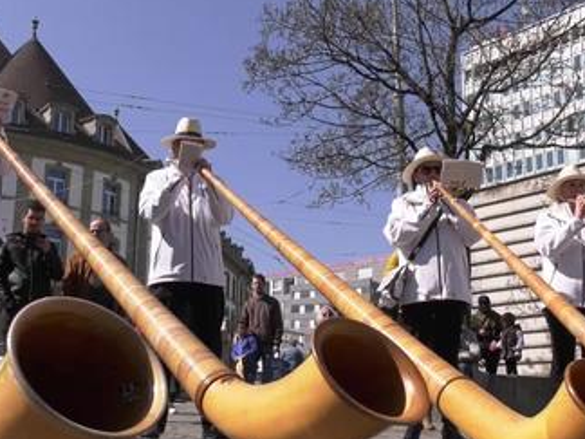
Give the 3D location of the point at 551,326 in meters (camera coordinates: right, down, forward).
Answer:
(1.81, 0.75, 6.09)

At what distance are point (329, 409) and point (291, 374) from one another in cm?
16

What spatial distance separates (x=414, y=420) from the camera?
2.23 m

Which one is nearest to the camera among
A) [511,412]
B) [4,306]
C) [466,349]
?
[511,412]

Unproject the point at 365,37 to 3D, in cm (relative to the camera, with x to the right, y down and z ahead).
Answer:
(159, -399, 1883)

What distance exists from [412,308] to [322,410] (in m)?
3.88

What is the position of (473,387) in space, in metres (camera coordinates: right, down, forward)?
(0.67, 0.62, 3.18)

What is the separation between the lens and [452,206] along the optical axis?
5.68 m

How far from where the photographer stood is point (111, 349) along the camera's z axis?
2046 millimetres

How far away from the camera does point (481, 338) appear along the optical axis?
13158mm

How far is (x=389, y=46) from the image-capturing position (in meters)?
18.9

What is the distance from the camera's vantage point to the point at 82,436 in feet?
5.58

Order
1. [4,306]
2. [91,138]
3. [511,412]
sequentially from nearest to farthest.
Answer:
[511,412], [4,306], [91,138]

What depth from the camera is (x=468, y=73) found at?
63.2ft

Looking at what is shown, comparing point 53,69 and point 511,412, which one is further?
point 53,69

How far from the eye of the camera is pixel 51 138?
1539 inches

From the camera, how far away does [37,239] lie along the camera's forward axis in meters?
7.06

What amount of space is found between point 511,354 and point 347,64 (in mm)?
7907

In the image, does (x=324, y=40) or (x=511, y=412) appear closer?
(x=511, y=412)

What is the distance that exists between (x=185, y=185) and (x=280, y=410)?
3573 mm

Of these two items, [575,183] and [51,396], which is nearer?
[51,396]

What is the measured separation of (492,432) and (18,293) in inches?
186

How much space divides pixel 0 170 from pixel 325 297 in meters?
2.25
